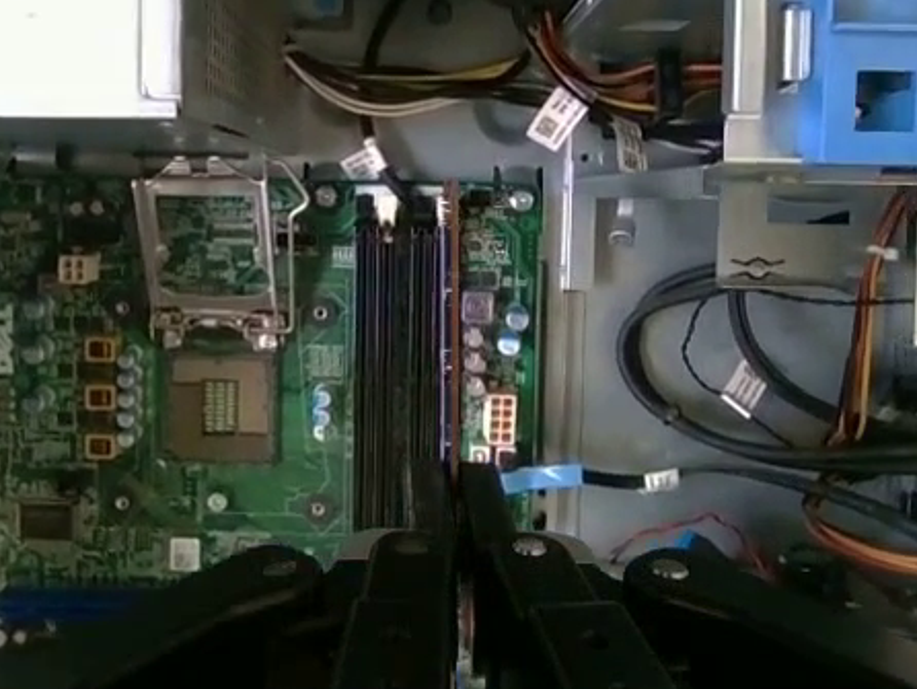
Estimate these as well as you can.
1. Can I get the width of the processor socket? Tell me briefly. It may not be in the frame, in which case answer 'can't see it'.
Close to 4.1 cm.
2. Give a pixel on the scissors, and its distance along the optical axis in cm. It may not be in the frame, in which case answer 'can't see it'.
can't see it
